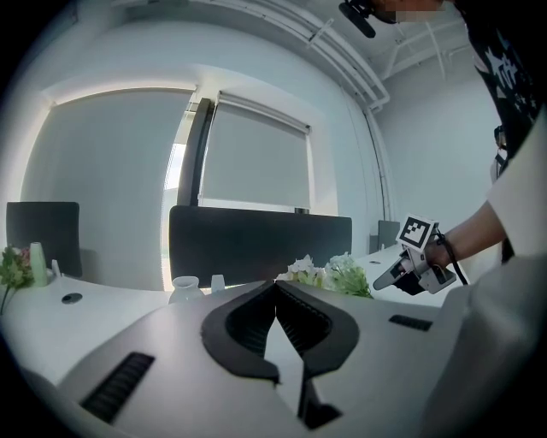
Q1. The small white vase at pixel x=186, y=290 closer than the spot at pixel x=229, y=235? Return JSON.
A1. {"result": true}

Q2. Report the depth value at the spot at pixel x=258, y=227. Give it in cm. Return JSON.
A2. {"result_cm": 39.9}

Q3. Less than 80 centimetres between the lens and the spot at pixel x=332, y=287? Return JSON.
A3. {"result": true}

Q4. Estimate the camera's range to the spot at pixel x=374, y=190. Give it in cm. Return JSON.
A4. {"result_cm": 109.1}

